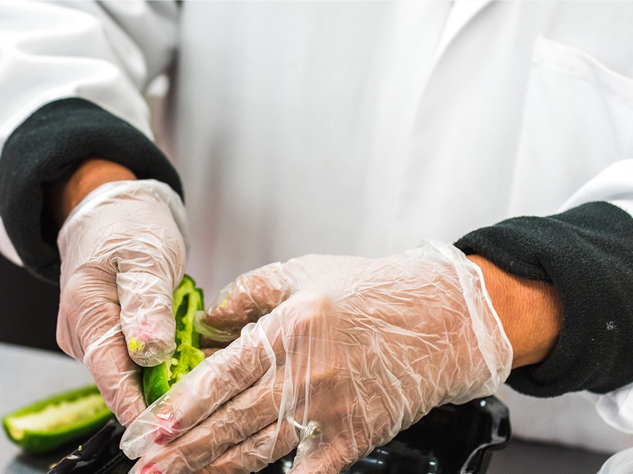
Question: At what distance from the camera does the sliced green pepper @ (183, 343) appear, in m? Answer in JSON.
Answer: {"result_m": 0.560}

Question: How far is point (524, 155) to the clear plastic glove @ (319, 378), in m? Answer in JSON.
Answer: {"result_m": 0.234}

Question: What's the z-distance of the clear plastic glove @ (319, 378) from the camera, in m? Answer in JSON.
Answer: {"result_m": 0.505}

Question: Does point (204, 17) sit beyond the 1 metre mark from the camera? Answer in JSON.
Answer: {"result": false}

